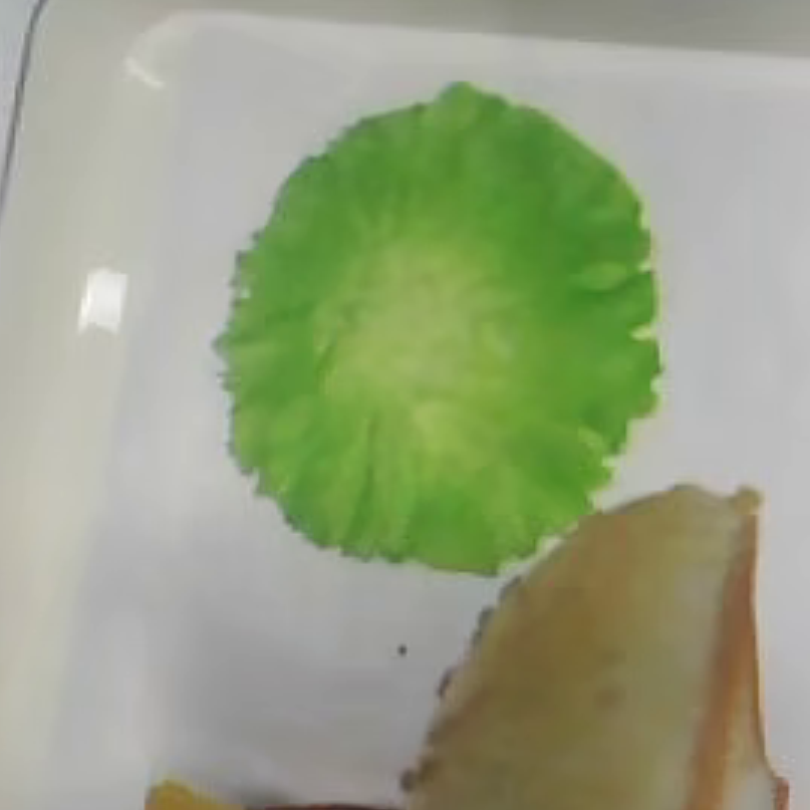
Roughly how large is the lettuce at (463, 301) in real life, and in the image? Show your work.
True size: about 11.4 cm
Opposite edges: (315, 539), (569, 133)
Size in pixels = sqrt((569 - 315)^2 + (539 - 133)^2) = 479 px
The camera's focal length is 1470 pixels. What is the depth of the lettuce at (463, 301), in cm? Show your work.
Distance from the camera = focal length * true size / size in pixels = 1470 * 11.4 / 479 = 35.0 cm
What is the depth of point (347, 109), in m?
0.37
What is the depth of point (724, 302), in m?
0.33
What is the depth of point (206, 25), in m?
0.38
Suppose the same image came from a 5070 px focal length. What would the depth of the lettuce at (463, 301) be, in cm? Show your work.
Distance from the camera = focal length * true size / size in pixels = 5070 * 11.4 / 479 = 120.7 cm
